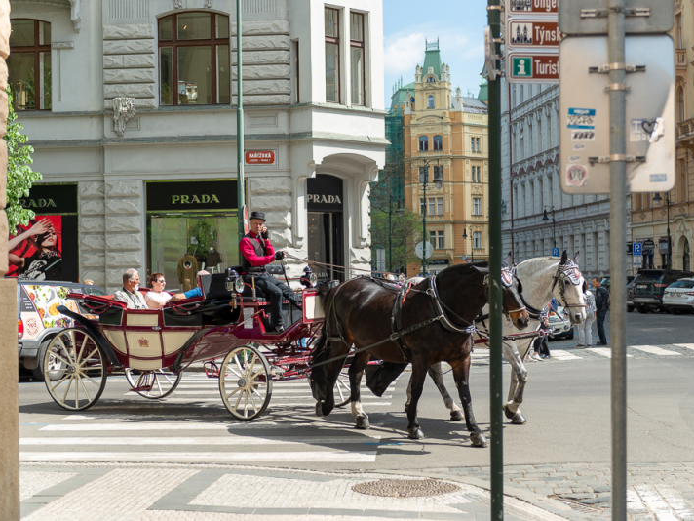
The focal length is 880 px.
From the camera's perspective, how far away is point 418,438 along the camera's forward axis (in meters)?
9.29

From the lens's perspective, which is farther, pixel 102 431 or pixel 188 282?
pixel 188 282

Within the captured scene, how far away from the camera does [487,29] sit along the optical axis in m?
4.54

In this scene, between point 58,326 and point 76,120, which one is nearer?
point 58,326

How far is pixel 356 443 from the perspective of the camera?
362 inches

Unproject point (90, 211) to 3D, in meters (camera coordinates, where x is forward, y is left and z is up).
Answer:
(23.53, 6.86, 1.31)

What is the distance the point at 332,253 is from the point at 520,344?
1375 cm

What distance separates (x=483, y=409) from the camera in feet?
38.1

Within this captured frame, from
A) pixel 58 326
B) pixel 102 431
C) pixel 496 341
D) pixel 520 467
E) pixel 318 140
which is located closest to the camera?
pixel 496 341

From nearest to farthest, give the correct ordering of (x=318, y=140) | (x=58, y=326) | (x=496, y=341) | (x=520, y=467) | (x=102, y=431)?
(x=496, y=341) < (x=520, y=467) < (x=102, y=431) < (x=58, y=326) < (x=318, y=140)

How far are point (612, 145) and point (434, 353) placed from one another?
5491 millimetres

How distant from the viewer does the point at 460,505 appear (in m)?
6.21

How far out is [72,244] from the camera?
23.8 m

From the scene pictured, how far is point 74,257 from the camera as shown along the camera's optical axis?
78.1 ft

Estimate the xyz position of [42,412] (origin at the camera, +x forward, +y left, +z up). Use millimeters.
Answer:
(11901, 4111, -2046)

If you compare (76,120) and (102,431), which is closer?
(102,431)

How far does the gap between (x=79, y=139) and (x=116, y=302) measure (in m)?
12.9

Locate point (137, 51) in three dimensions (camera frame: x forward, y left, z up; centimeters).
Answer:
(2340, 556, 556)

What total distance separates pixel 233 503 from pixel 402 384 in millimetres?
8638

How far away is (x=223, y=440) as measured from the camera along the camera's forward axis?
30.9 ft

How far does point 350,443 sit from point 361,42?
1692cm

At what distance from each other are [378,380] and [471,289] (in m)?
2.09

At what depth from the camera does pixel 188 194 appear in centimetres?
2365
